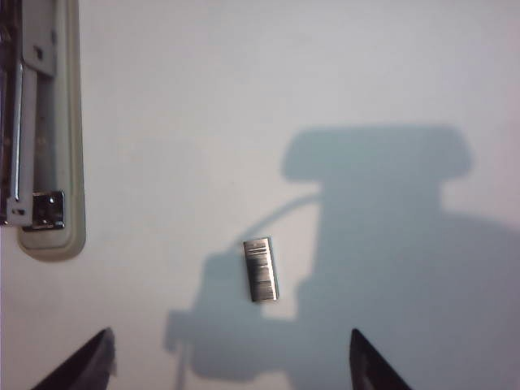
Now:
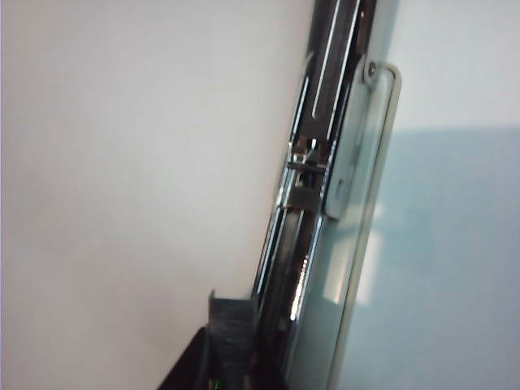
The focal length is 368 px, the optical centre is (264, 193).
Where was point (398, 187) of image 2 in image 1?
[88, 44]
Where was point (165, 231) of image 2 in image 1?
out of view
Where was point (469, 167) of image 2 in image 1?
[119, 19]
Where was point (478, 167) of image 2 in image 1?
[123, 17]
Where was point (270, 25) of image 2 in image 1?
out of view
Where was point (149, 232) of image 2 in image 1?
out of view
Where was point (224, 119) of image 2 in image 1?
out of view
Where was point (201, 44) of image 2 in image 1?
out of view
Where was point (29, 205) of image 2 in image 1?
out of view
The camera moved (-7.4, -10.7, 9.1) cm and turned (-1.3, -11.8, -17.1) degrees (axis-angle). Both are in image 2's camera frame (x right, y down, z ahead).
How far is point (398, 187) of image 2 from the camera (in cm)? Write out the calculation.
Match in image 1: (88, 44)
Lens distortion: small
With the camera's turn undone = (88, 44) rotated by (1.3, 11.8, 17.1) degrees = (220, 11)
Shift in x = 220 − 398 = -178 px
Pixels from centre = 220 − 264 = -44 px
Depth = (focal length × move right − pixels from centre × move ahead) ÷ shift = (368 × (-7.4) − (-44) × 9.1) ÷ (-178) = (-2723.2 − (-400.4)) ÷ (-178) = -2322.8 ÷ (-178) = 13.0 cm
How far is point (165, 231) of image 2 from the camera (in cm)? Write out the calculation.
Match in image 1: out of view, so can't triangulate
Depth by eye ≈ 17.0 cm
